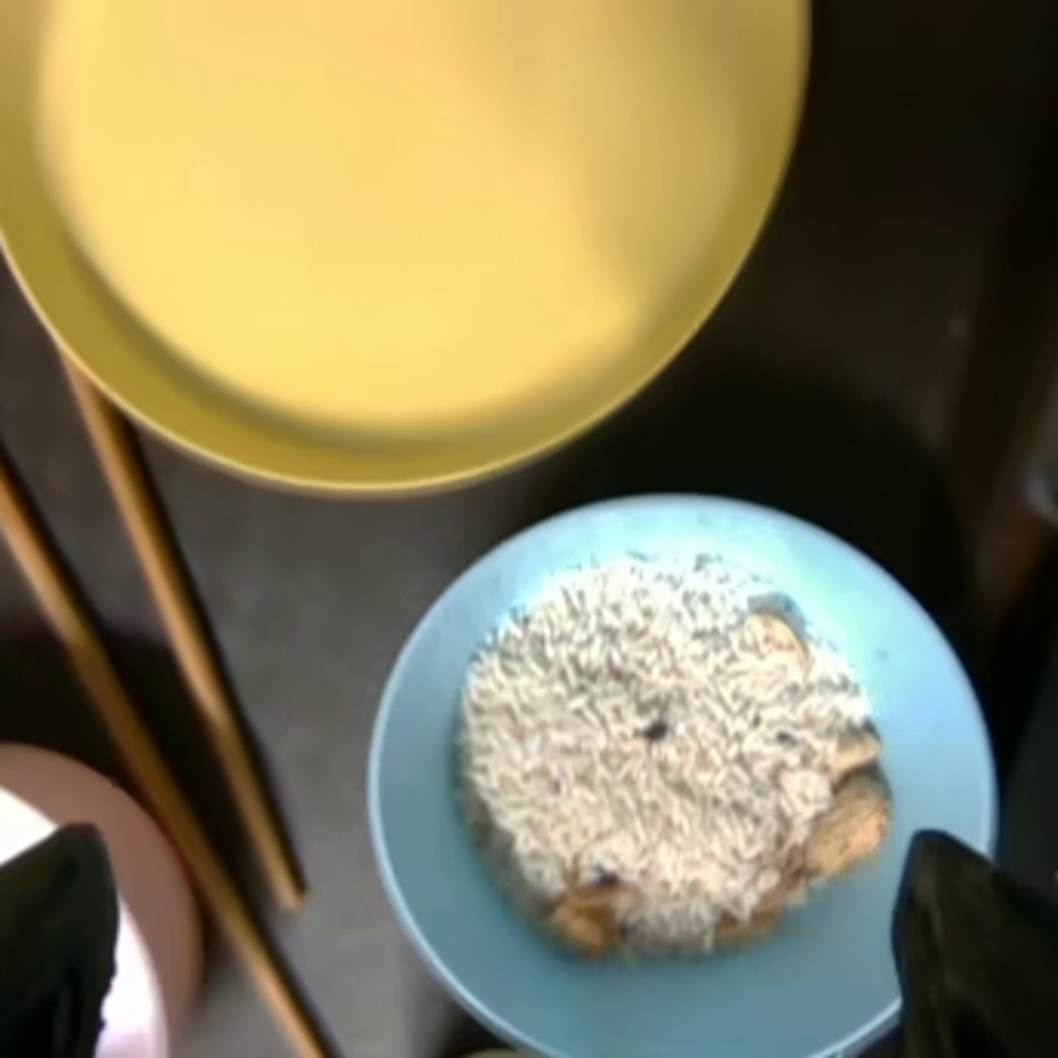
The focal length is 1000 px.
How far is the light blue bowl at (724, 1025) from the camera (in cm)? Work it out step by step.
Real size ≈ 12.4 cm
Opposite edges: (530, 1048), (815, 531)
Size in pixels = sqrt((815 - 530)^2 + (1048 - 531)^2) = 590 px
Depth = focal length * real size / size in pixels = 1000 * 12.4 / 590 = 21.0 cm
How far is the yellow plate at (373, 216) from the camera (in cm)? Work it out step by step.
Real size ≈ 16.8 cm
Opposite edges: (4, 246), (748, 246)
Size in pixels = 748 - 4 = 744 px
Depth = focal length * real size / size in pixels = 1000 * 16.8 / 744 = 22.6 cm
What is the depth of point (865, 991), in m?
0.085
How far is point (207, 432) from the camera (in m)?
0.233
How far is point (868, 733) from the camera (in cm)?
22.5
